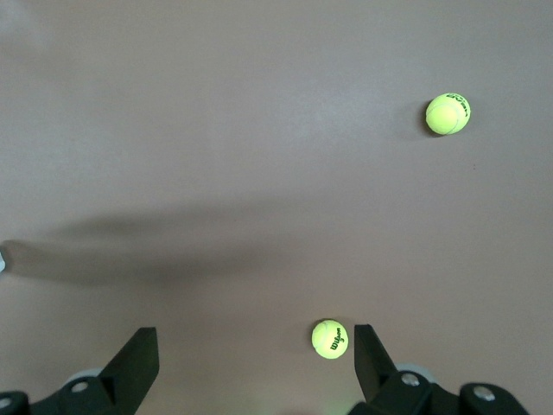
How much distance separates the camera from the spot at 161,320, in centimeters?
Close to 67.8 cm.
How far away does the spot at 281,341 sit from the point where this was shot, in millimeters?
The camera is 676 mm from the spot at 281,341.
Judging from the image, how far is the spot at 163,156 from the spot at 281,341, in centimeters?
Roughly 43.0 cm in a straight line.
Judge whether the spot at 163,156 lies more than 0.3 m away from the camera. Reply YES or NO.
YES
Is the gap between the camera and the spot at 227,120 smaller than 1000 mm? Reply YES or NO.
YES
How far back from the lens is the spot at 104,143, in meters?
Roughly 0.615 m from the viewpoint.
